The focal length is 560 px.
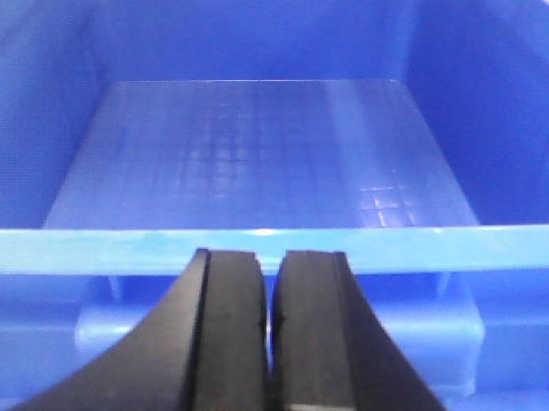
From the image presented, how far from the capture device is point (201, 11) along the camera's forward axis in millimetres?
490

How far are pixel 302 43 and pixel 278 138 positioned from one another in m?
0.099

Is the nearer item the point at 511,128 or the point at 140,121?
the point at 511,128

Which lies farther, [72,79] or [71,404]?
[72,79]

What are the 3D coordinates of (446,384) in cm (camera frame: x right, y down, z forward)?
(4.7, 4.9, 16.2)

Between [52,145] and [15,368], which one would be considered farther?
[52,145]

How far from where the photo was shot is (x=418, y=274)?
0.502 ft

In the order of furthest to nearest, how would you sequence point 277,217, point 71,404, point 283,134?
1. point 283,134
2. point 277,217
3. point 71,404

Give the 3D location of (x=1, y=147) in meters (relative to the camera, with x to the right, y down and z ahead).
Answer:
(-0.149, -0.032, 0.304)

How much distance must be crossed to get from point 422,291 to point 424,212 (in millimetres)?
256

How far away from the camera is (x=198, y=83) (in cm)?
54.4

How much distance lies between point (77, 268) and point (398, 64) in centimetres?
42.3

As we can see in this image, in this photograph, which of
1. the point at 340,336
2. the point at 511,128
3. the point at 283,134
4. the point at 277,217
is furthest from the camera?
the point at 283,134

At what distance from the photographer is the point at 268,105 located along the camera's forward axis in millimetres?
512

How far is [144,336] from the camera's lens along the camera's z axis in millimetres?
85

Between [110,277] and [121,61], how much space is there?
1.335ft

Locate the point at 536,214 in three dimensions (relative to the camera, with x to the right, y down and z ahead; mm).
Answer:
(132, 4, 294)

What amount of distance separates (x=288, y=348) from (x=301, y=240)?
0.204 feet

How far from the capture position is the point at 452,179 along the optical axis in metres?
0.419

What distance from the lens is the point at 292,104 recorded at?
51.2 cm

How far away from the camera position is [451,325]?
6.40 inches

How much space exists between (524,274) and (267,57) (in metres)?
0.397

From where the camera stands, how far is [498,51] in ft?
1.111
